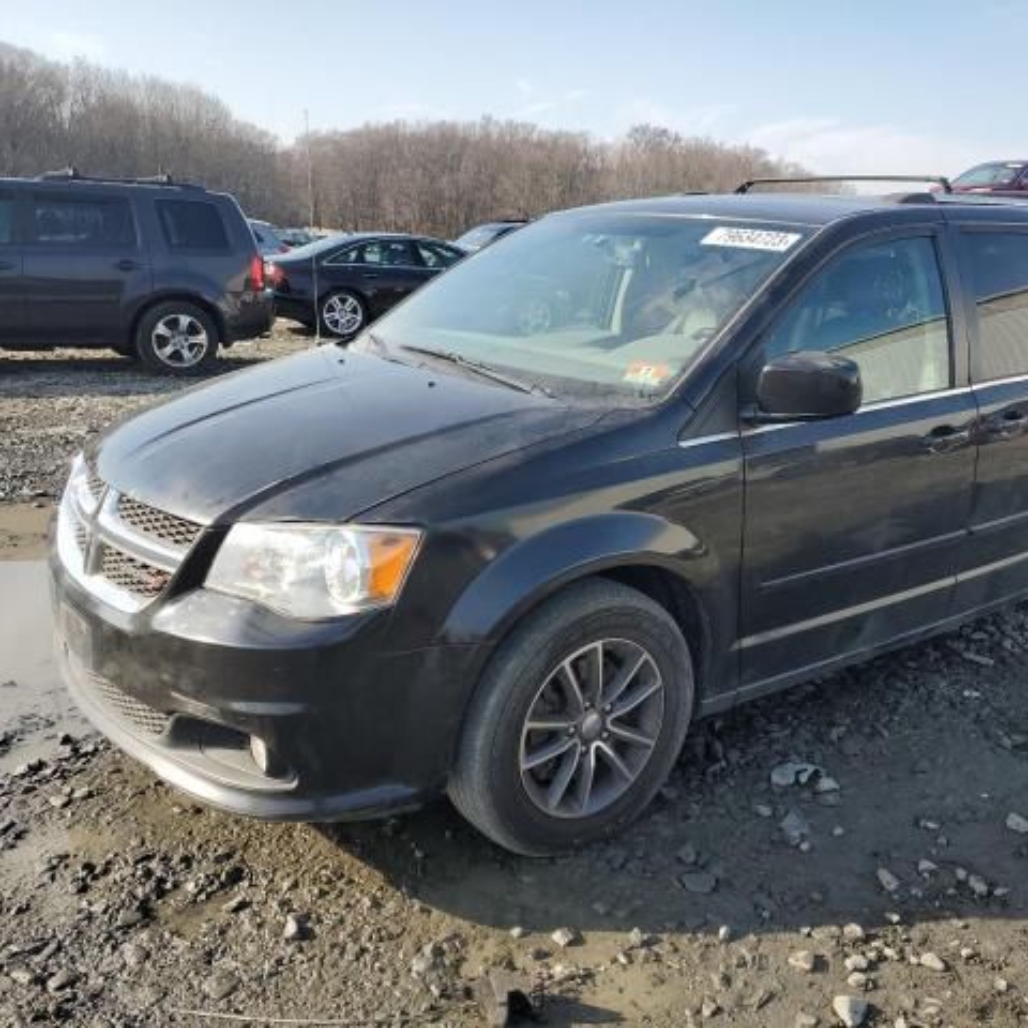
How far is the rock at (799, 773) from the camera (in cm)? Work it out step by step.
Edge pixels: (769, 778), (821, 769)
Real size ≈ 17.3 cm
Apparent size = sqrt((821 - 769)^2 + (778 - 769)^2) = 53 px
Focal length ≈ 1050 px
Distance from the camera = focal length * real size / apparent size = 1050 * 17.3 / 53 = 342.7 cm
